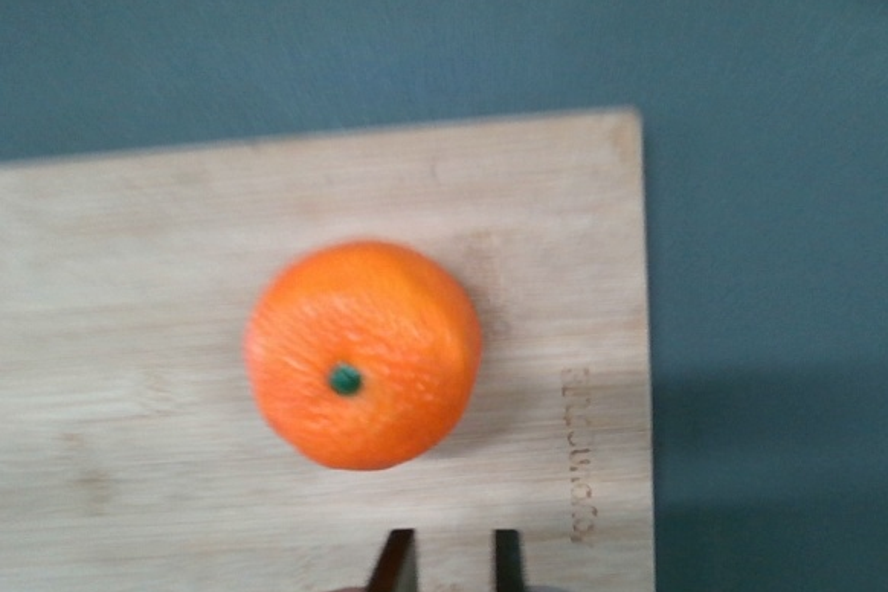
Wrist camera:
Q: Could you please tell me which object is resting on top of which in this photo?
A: The orange fruit is on the wooden board.
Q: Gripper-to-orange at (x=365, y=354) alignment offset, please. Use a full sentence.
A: Move the gripper 0.023 metres to the left and 0.066 metres up.
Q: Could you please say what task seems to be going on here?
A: The gripper seems to be approaching the orange fruit, perhaps to pick it up, or it may have just put it down.
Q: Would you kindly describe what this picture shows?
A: An orange fruit with a small green stem spot sits on a light wooden board over a blue-green surface, with the tips of a gripper visible at the bottom edge.
